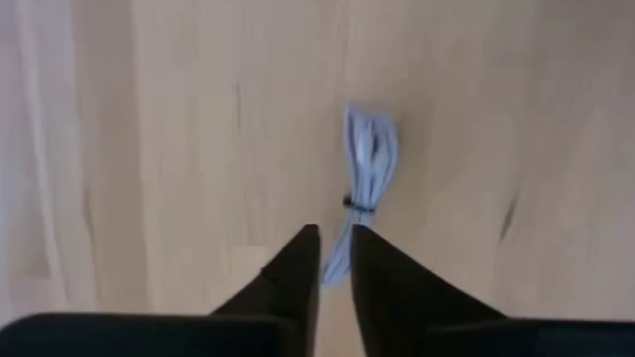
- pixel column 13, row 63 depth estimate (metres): 0.28
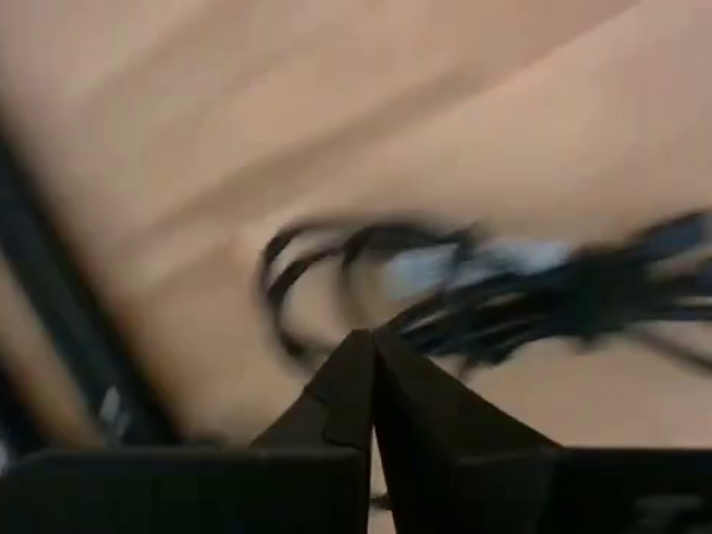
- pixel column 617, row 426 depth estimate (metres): 0.20
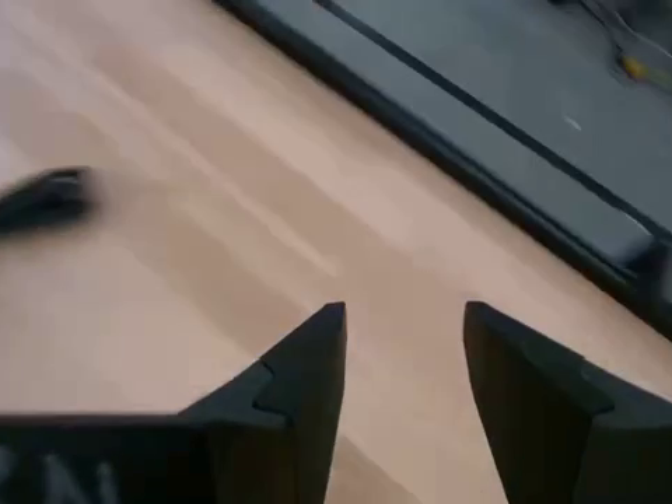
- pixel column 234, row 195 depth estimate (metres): 0.37
